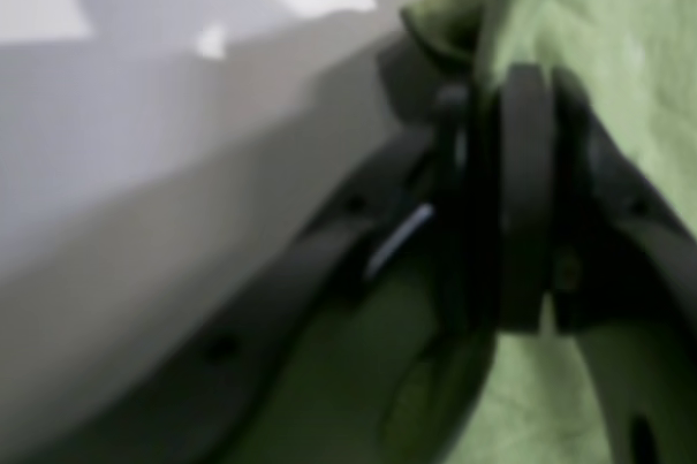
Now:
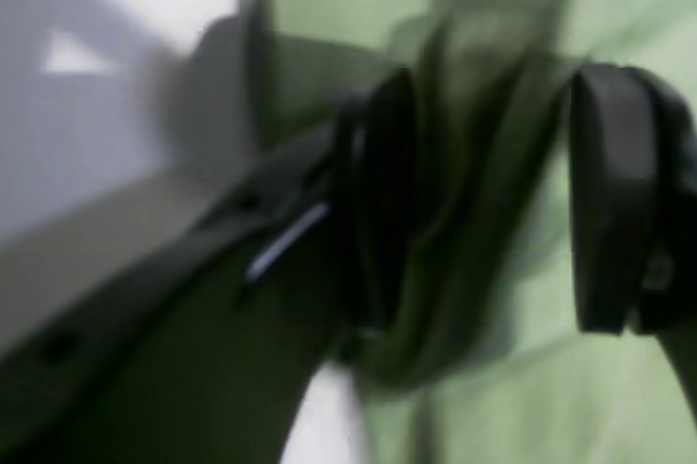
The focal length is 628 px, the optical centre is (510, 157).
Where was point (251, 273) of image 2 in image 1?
on the gripper
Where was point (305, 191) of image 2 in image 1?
on the gripper
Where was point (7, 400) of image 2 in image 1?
on the gripper
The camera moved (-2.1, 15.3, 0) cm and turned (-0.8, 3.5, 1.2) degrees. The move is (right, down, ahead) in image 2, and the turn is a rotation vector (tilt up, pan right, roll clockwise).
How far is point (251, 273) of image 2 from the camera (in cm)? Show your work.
Same point in image 1: it moves with the camera, so can't triangulate
Depth: about 7.5 cm
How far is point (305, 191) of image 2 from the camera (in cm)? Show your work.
Same point in image 1: it moves with the camera, so can't triangulate
Depth: about 8.8 cm
